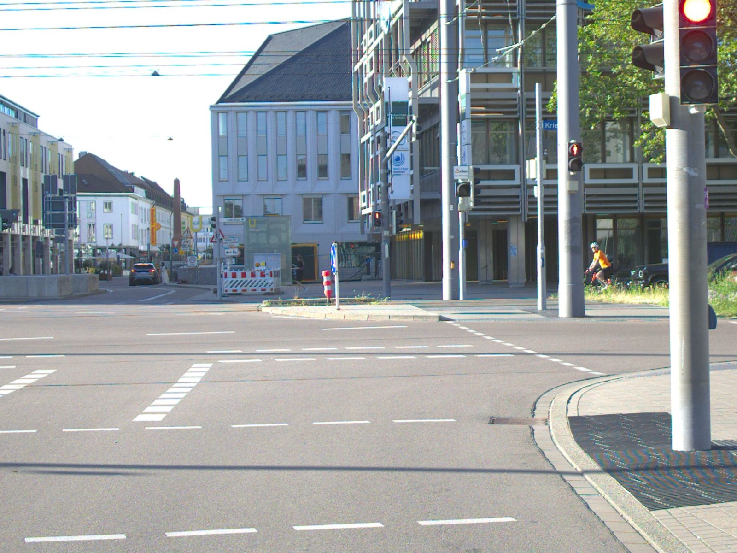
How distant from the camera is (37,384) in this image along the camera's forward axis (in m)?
17.5

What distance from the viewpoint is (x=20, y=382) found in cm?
1768

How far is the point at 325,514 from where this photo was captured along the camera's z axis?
9.00m

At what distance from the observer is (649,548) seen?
8.04 meters

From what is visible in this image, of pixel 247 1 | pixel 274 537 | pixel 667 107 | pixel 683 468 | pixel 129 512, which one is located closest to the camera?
pixel 274 537

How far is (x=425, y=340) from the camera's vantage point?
960 inches

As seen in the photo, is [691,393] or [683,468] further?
[691,393]

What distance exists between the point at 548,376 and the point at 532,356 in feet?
9.68

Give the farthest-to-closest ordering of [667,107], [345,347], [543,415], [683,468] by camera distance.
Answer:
1. [667,107]
2. [345,347]
3. [543,415]
4. [683,468]

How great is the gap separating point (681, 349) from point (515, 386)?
20.8ft

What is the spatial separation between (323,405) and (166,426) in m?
2.06

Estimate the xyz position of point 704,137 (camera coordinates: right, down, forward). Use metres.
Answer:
(14.40, -5.90, 67.54)

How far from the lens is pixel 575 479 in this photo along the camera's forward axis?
411 inches

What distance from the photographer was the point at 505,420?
13.8 m

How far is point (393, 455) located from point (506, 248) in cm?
6353

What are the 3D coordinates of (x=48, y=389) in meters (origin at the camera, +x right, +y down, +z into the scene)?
(-3.44, 1.21, 16.97)

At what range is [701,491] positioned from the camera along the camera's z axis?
9614mm

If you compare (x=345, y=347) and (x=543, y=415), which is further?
(x=345, y=347)

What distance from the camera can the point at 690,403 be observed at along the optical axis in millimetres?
14732

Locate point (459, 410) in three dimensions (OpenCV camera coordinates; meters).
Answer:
(0.83, 1.22, 14.42)

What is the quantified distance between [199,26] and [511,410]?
24.2 metres

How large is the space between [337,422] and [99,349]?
1019 cm

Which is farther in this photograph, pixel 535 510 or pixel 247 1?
pixel 247 1
